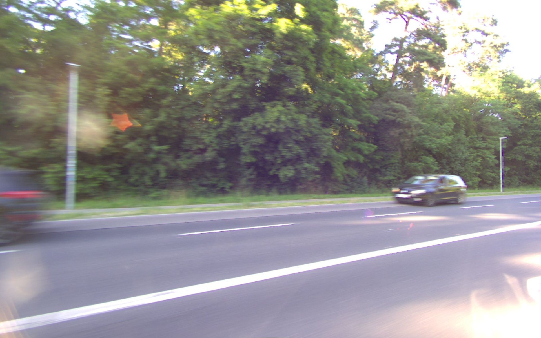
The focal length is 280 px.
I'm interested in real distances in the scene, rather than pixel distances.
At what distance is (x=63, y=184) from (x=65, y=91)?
10349 mm

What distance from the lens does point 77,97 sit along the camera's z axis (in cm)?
1315

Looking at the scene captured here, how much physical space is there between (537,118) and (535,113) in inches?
25.4

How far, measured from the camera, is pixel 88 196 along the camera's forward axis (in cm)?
581

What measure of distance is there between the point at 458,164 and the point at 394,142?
1020 cm

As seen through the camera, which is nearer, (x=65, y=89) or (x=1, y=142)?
(x=1, y=142)

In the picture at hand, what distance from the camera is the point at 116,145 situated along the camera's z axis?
14218mm

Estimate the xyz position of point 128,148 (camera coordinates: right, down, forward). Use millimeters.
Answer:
(-7190, -1073, 13861)

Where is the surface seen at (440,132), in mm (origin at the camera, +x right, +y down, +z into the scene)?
(15653, -3424, 25897)

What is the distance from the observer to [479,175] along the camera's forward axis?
32749mm

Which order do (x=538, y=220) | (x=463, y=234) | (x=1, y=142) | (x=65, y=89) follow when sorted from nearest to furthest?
(x=463, y=234) → (x=538, y=220) → (x=1, y=142) → (x=65, y=89)

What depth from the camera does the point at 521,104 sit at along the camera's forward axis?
1270 inches

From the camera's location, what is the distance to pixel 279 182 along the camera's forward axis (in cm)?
1870

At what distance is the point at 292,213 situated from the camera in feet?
30.8

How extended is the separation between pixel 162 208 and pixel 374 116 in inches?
685

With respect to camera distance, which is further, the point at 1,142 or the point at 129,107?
the point at 129,107

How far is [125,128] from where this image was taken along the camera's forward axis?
14.0 m

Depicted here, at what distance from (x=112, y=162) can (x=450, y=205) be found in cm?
1667

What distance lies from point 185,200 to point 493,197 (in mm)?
18238

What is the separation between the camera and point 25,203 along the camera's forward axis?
5.18 metres

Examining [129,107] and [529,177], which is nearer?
[129,107]

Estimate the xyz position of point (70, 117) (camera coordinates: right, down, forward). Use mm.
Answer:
(-9075, -2313, 12461)

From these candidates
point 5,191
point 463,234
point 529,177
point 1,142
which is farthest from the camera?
point 529,177
